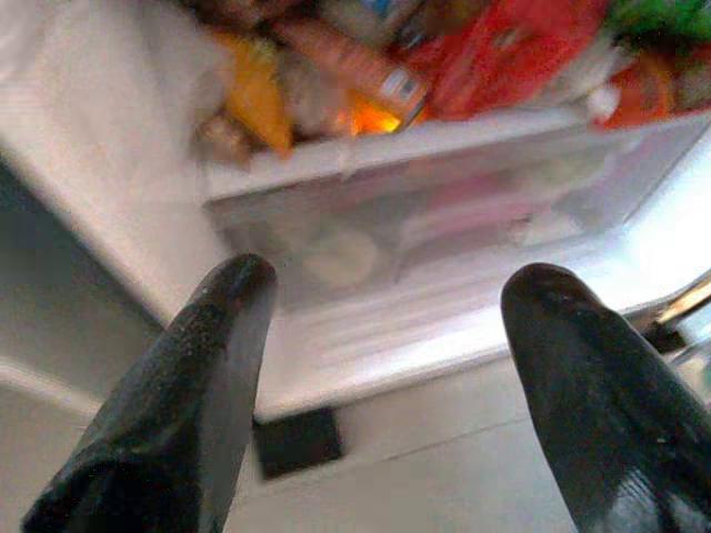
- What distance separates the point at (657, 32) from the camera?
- about 326 millimetres
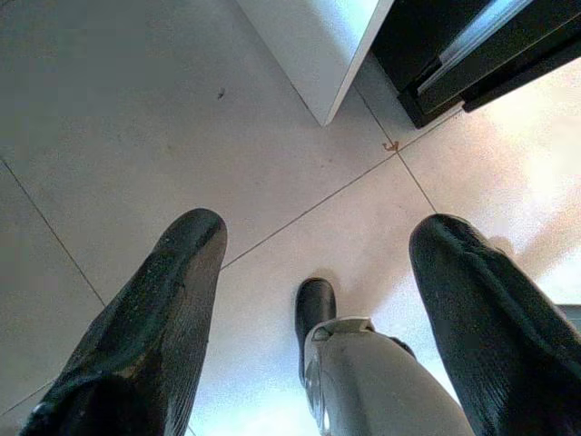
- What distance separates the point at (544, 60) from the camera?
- about 409 millimetres
